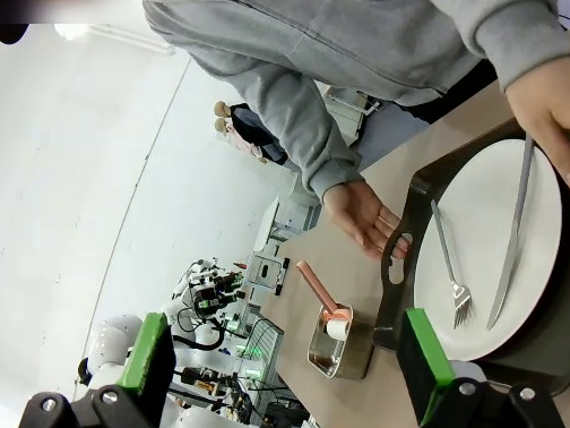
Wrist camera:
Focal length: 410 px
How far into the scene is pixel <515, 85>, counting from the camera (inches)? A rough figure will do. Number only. 11
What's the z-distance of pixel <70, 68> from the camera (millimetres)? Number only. 4614
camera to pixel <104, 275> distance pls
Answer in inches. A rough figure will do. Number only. 186
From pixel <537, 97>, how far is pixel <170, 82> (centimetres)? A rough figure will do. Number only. 527
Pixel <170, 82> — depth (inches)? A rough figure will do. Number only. 197
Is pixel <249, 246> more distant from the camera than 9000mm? no
